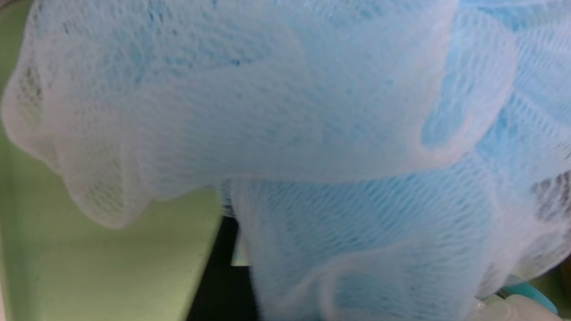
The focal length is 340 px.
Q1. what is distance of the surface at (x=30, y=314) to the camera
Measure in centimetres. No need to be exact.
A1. 15cm

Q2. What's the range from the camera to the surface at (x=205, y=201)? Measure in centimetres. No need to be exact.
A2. 16cm

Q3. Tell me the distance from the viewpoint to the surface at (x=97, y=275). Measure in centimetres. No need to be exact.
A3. 15cm

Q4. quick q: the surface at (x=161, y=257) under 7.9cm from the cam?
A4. No

